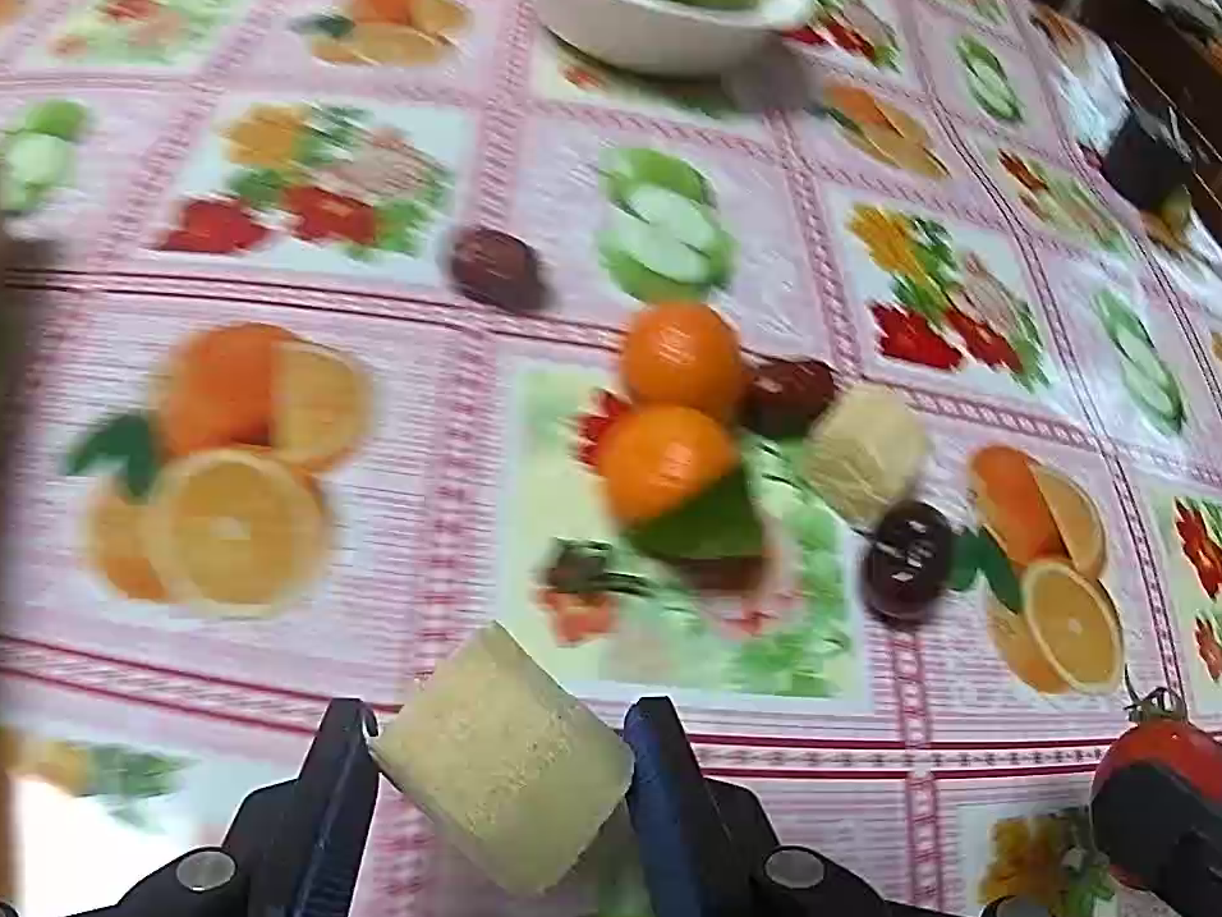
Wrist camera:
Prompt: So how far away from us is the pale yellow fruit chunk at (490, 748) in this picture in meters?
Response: 0.106 metres

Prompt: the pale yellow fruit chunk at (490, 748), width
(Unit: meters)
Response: 0.033 metres

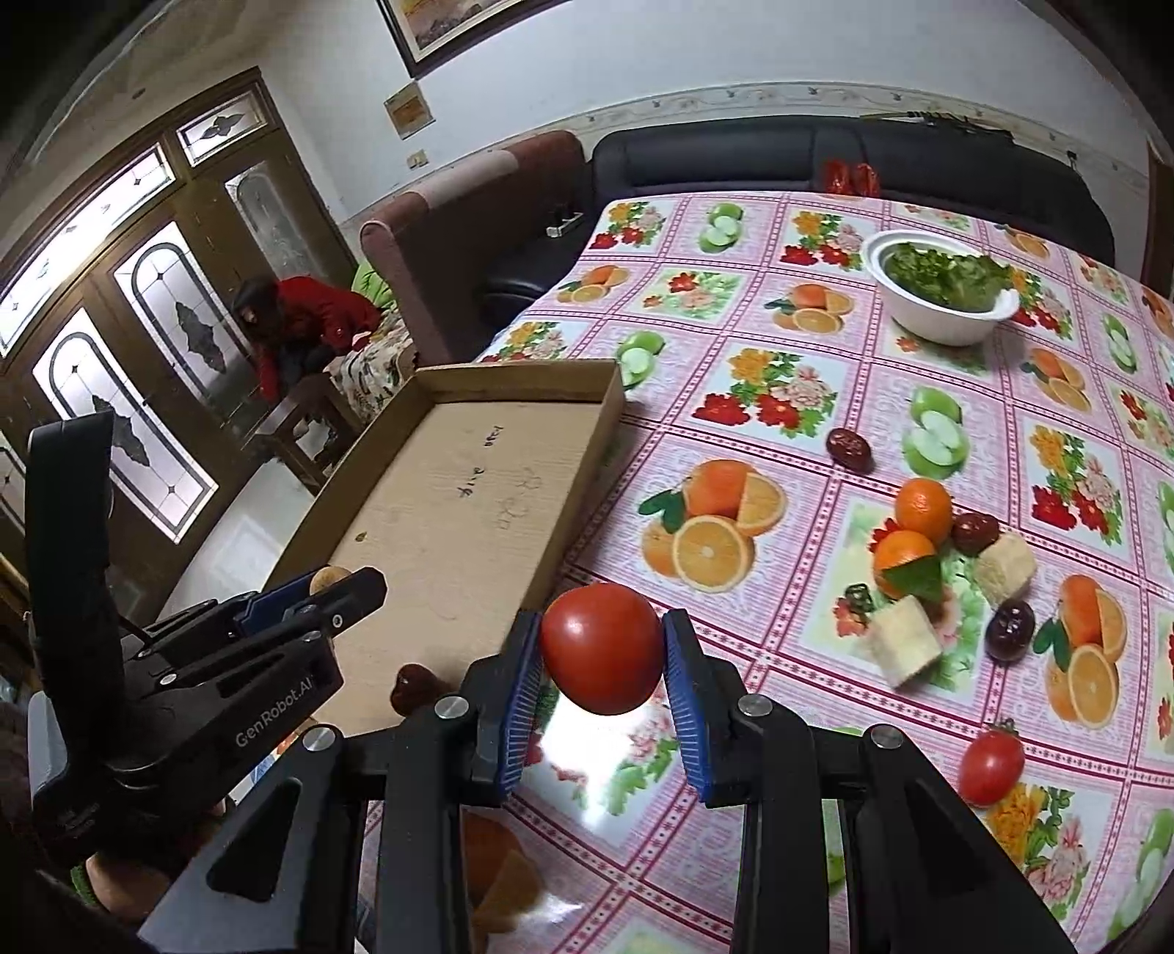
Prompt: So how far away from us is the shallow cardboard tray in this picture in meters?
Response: 0.317 metres

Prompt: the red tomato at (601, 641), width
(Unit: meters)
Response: 0.030 metres

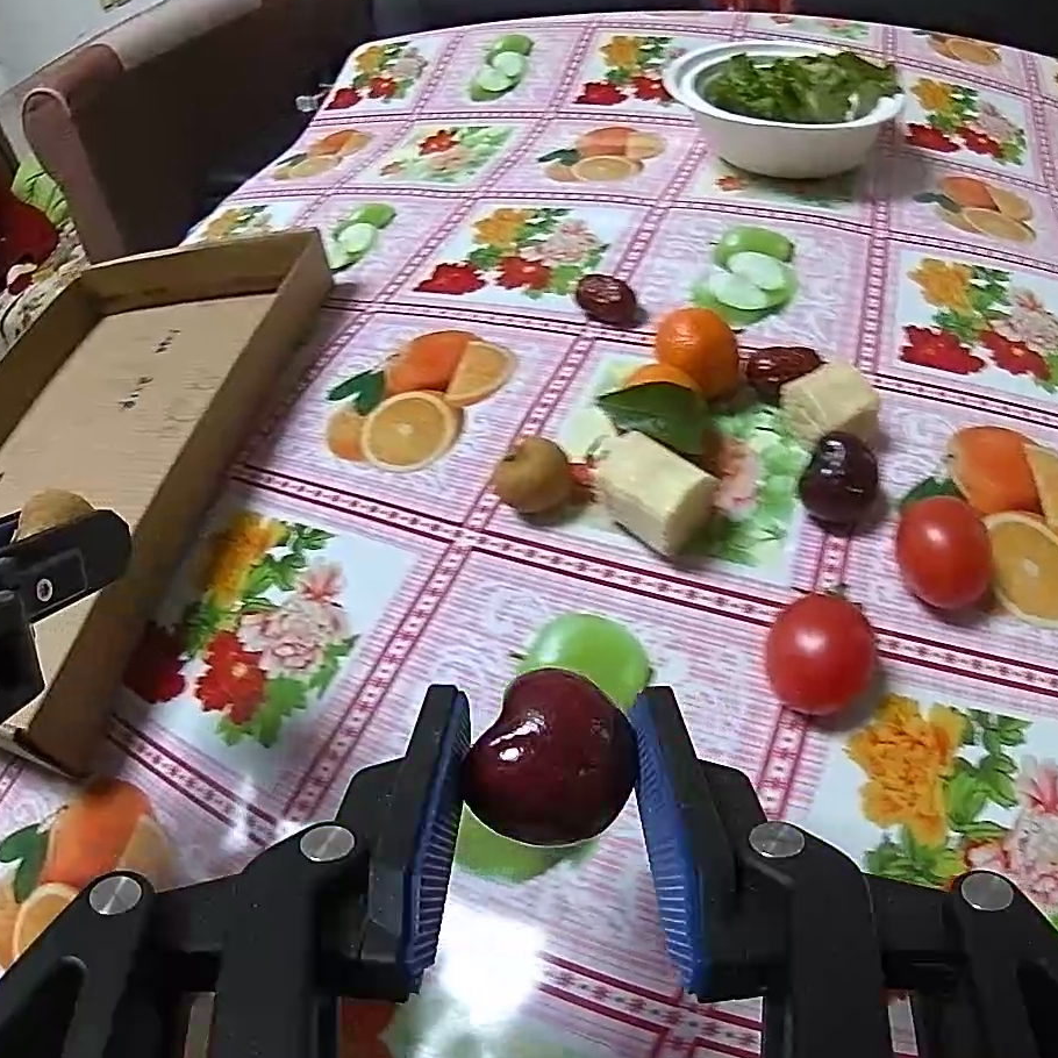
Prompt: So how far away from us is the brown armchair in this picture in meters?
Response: 1.177 metres

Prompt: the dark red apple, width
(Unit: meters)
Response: 0.025 metres

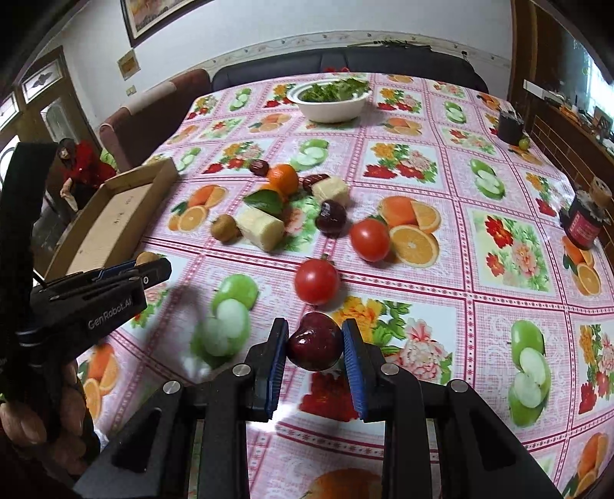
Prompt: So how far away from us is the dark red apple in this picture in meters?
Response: 0.107 metres

